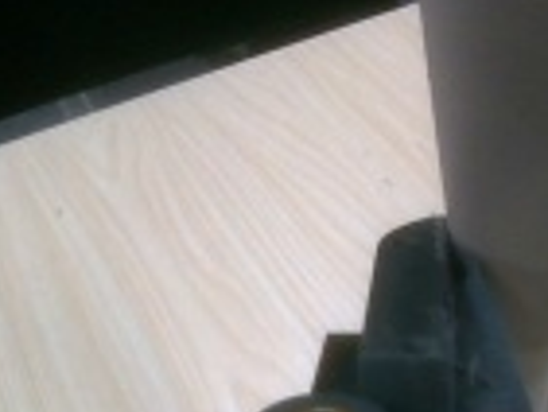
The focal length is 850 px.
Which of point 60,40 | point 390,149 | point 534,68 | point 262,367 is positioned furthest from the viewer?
point 60,40

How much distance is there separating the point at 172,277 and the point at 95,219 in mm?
79

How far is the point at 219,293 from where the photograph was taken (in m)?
0.509

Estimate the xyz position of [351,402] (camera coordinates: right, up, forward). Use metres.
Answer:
(0.007, -0.017, 0.072)

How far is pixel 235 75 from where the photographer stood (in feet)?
2.179

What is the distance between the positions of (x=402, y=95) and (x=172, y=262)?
21.3 cm

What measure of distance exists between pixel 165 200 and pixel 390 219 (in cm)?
14.8

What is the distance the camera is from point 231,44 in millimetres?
850

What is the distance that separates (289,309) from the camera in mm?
491

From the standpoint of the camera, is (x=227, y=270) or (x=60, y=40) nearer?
(x=227, y=270)

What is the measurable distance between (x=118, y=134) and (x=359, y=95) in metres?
0.173

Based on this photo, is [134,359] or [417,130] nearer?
[134,359]

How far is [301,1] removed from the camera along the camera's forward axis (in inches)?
33.69

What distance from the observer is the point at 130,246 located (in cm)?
54.7

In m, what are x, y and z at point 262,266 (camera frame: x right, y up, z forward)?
(-0.005, -0.036, 0.519)

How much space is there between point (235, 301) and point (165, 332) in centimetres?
4.2

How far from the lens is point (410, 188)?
0.549 metres

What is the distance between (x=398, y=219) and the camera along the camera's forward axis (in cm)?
53.1

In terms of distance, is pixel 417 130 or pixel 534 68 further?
pixel 417 130

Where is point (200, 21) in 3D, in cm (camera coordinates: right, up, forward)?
(-6.7, 17.8, 84.8)

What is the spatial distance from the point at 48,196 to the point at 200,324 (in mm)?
160

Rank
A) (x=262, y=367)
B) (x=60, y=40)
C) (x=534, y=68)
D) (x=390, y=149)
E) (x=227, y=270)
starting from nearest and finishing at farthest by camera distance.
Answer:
(x=534, y=68) → (x=262, y=367) → (x=227, y=270) → (x=390, y=149) → (x=60, y=40)

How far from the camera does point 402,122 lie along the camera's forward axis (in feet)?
1.962
